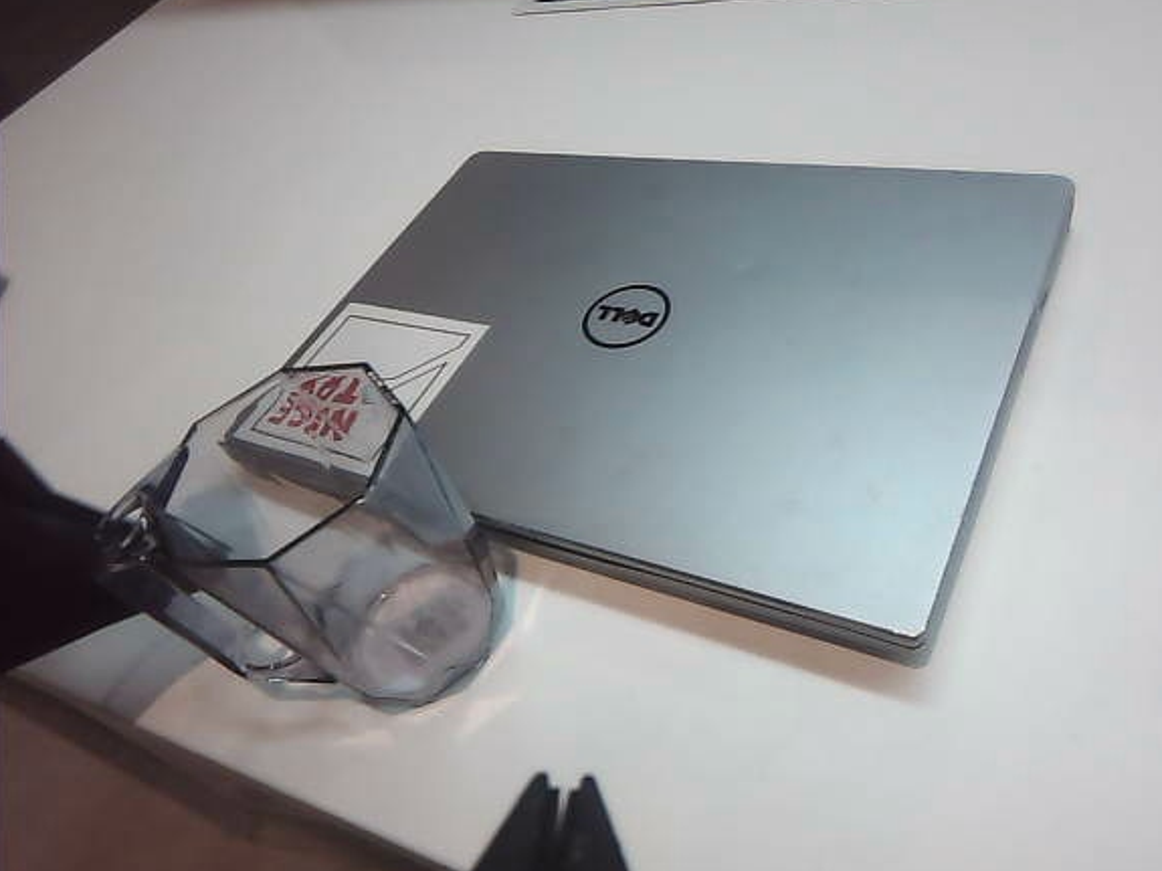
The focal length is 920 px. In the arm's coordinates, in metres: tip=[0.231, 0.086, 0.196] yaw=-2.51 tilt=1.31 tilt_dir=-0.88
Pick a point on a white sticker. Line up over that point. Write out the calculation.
White sticker: pixel (413, 348)
Spot straight below the gripper: below the picture
Error right in the picture: about -0.148 m
Error up in the picture: about 0.289 m
Picture right, in the arm's axes = (cos(yaw), sin(yaw)) = (cos(-2.51), sin(-2.51)) = (-0.807, -0.590)
Picture up, in the arm's axes = (-sin(yaw), cos(yaw)) = (0.590, -0.807)
Move = error right * picture right + error up * picture up = -0.148 * (-0.807, -0.590) + 0.289 * (0.590, -0.807) = (0.290, -0.146) m
Target = tip + move = (0.231, 0.086) + (0.290, -0.146) = (0.521, -0.060) m
Length of the move = sqrt(0.290^2 + (-0.146)^2) = 0.325 m
Lined up before the move (within 0.02 m)? 0.325 >= 0.02, so no
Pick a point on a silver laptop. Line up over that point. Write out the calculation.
Silver laptop: pixel (732, 389)
Spot straight below the gripper: below the picture
Error right in the picture: about 0.001 m
Error up in the picture: about 0.226 m
Picture right, in the arm's axes = (cos(yaw), sin(yaw)) = (cos(-2.51), sin(-2.51)) = (-0.807, -0.590)
Picture up, in the arm's axes = (-sin(yaw), cos(yaw)) = (0.590, -0.807)
Move = error right * picture right + error up * picture up = 0.001 * (-0.807, -0.590) + 0.226 * (0.590, -0.807) = (0.133, -0.183) m
Target = tip + move = (0.231, 0.086) + (0.133, -0.183) = (0.364, -0.097) m
Length of the move = sqrt(0.133^2 + (-0.183)^2) = 0.226 m
Lined up before the move (within 0.02 m)? 0.226 >= 0.02, so no
